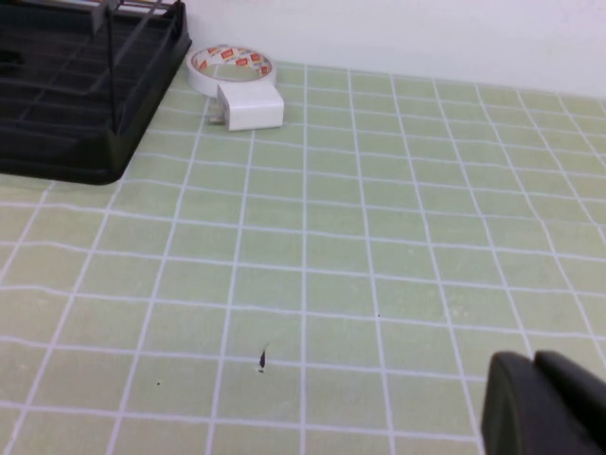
How do point column 176, row 318 and point column 33, row 212 compare, which is closer to the camera?

point column 176, row 318

What's the distance from my viewpoint to point column 587, row 33 (inches)?

24.8

In this image, is point column 332, row 384 over 27 inches away from the camera?

No

Answer this for the image: point column 383, row 150 closer to the camera than point column 384, row 276?

No

In this image, is point column 29, row 59 over 10 inches away from the camera?

Yes

Determine the distance from point column 33, row 212 to point column 587, row 33. Use inches.

23.0

